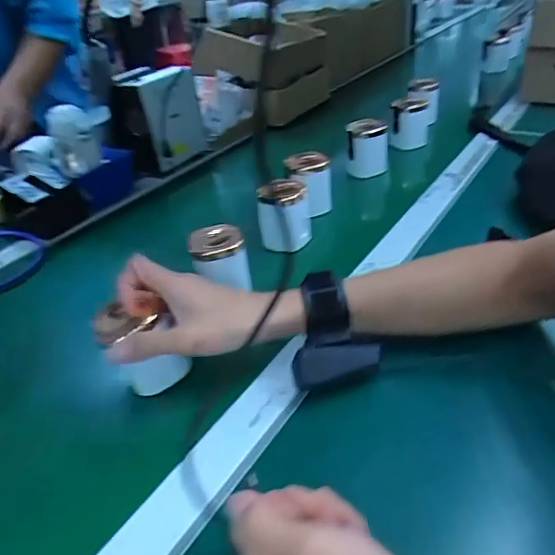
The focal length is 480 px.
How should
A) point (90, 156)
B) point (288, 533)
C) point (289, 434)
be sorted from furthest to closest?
1. point (90, 156)
2. point (289, 434)
3. point (288, 533)

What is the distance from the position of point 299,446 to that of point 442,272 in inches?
7.22

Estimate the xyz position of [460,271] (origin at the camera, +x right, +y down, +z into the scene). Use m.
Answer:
(0.152, -0.005, 0.403)

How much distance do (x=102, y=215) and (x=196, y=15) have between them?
2.308 ft

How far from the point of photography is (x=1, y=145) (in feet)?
3.02

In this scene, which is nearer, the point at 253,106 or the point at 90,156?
the point at 90,156

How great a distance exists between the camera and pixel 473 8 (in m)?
2.37

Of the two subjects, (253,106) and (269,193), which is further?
(253,106)

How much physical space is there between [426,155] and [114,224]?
0.55 meters

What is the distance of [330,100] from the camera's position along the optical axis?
111.8 centimetres

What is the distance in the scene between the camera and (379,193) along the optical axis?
0.78 metres

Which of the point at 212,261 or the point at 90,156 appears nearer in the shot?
the point at 212,261

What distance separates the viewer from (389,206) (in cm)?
80.8

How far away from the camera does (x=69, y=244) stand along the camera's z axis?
0.68m

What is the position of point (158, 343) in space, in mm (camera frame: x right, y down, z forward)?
(-90, 50, 364)

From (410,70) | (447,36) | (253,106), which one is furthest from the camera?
(447,36)

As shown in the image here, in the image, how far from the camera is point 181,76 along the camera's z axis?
78.0 cm

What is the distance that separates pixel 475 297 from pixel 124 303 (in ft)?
0.95

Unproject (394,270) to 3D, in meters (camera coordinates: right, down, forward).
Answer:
(0.098, -0.006, 0.404)

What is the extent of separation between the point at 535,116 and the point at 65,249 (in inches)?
33.18

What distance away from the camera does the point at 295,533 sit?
233 millimetres

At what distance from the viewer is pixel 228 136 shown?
2.979 ft

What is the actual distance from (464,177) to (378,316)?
1.283 ft
